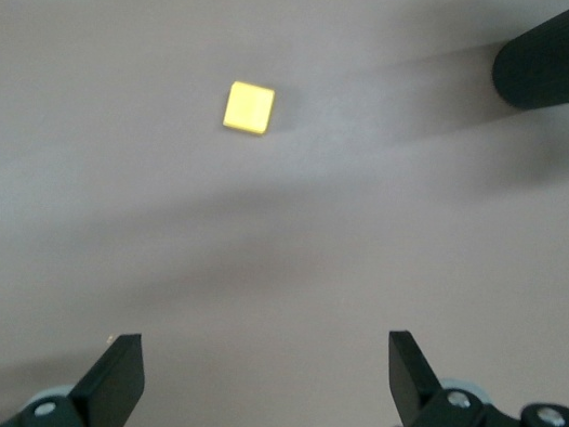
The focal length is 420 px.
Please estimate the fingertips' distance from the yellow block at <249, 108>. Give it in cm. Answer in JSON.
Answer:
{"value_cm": 36.9}
